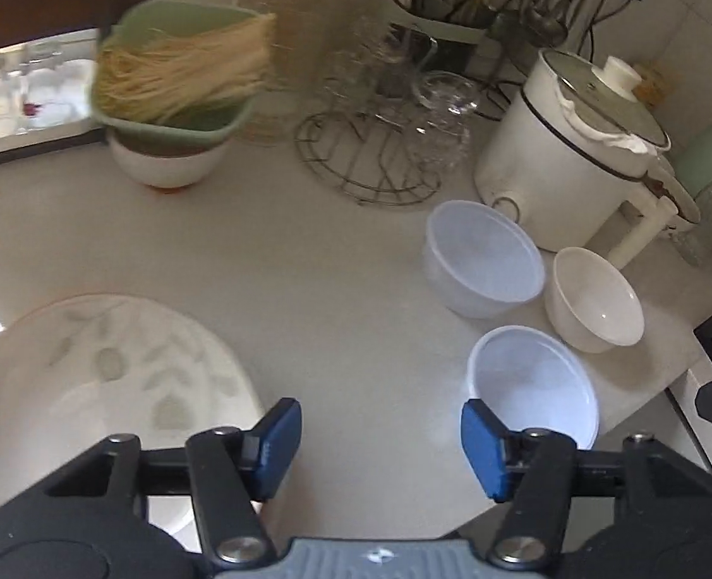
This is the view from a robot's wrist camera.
If you measured from the camera, would the point at (586,475) or the point at (131,392) be closer?
Looking at the point at (586,475) and the point at (131,392), the camera sits closer to the point at (586,475).
If you measured from the camera, would the point at (300,464) or the point at (116,225) be closer?
Looking at the point at (300,464) and the point at (116,225), the camera sits closer to the point at (300,464).
If you measured from the camera, would the point at (584,213) or the point at (612,96) be closer?
Looking at the point at (584,213) and the point at (612,96), the camera sits closer to the point at (612,96).
does the point at (127,117) sit further than 20 centimetres away from the lens
(yes/no)
Yes
